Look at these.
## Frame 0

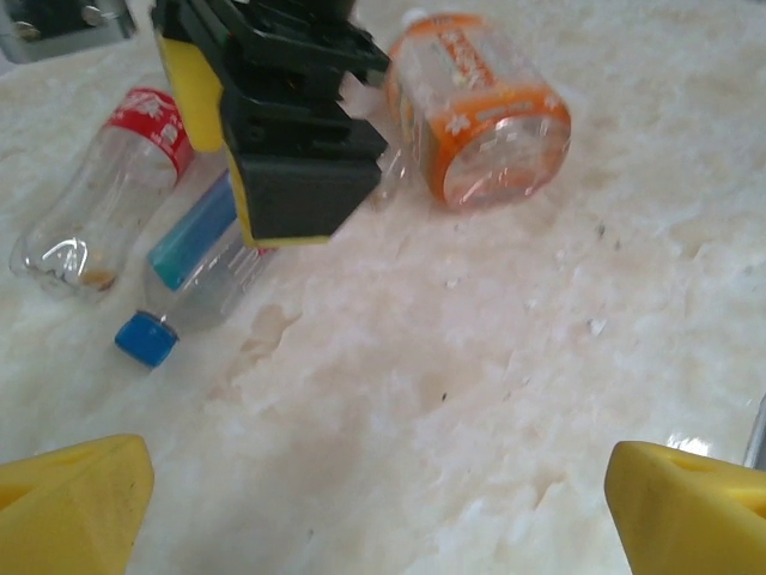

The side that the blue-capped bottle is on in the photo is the left.
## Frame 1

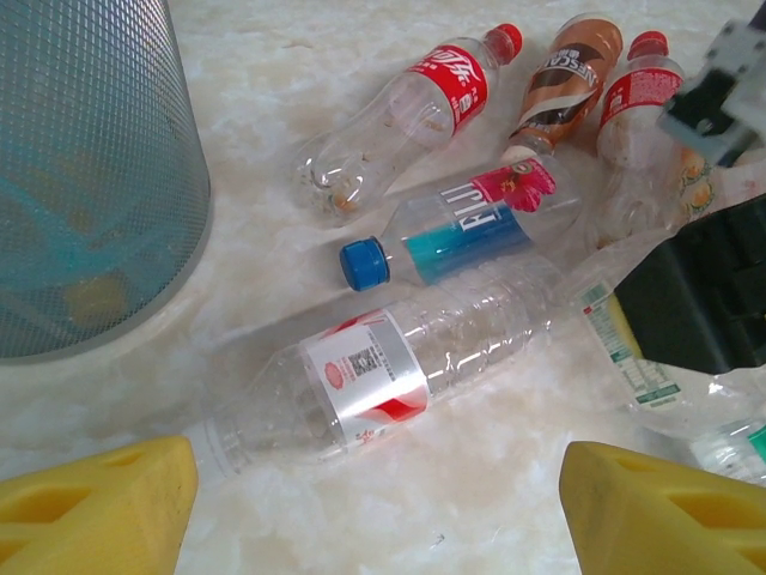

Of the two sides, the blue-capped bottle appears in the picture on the right.
